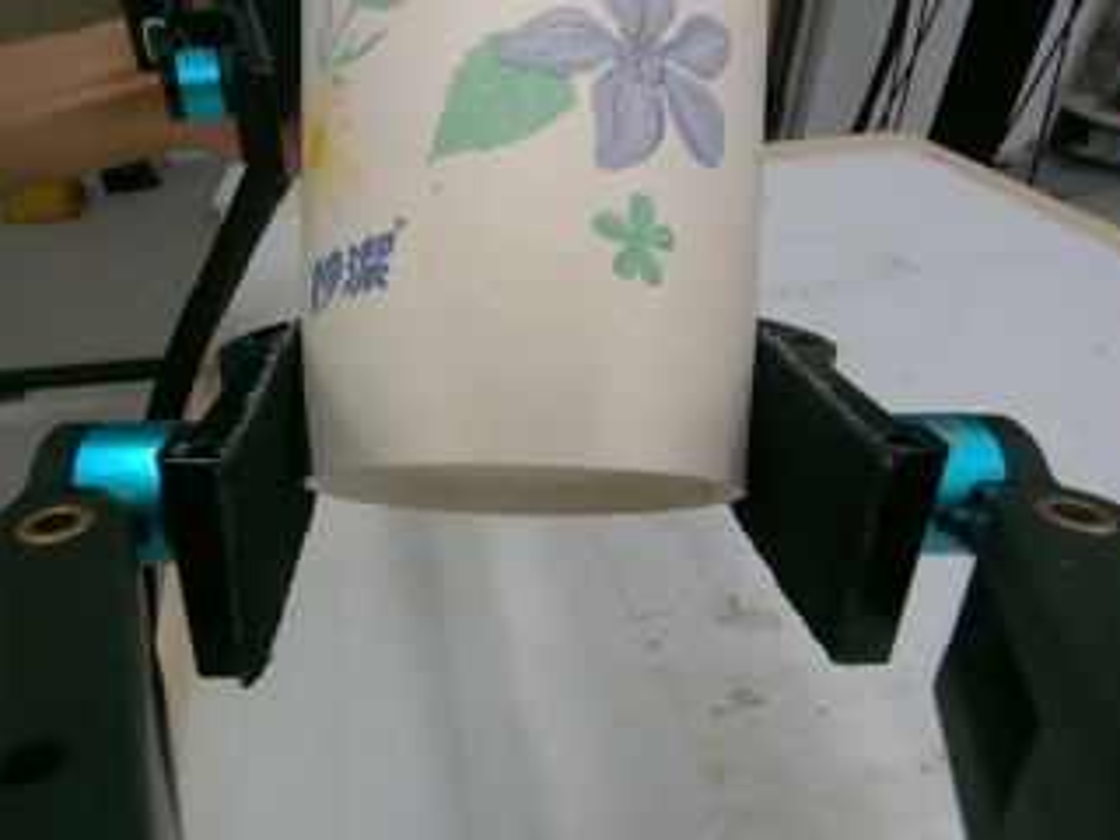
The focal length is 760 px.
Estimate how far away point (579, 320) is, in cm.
8.0
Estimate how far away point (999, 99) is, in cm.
121.6
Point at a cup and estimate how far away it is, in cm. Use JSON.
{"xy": [533, 131], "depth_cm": 8.0}
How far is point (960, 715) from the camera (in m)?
0.074
